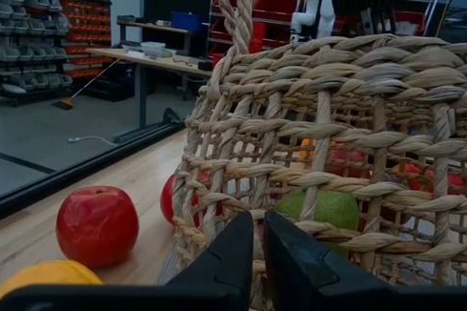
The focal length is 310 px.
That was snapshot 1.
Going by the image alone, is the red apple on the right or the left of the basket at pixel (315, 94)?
left
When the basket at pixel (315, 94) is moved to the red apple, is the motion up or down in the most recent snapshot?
down
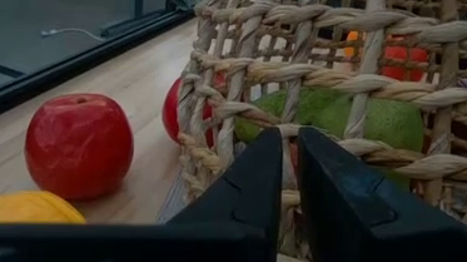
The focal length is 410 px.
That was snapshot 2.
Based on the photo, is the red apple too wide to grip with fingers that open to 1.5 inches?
yes
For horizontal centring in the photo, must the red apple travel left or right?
right
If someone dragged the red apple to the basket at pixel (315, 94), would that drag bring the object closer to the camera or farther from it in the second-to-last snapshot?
closer
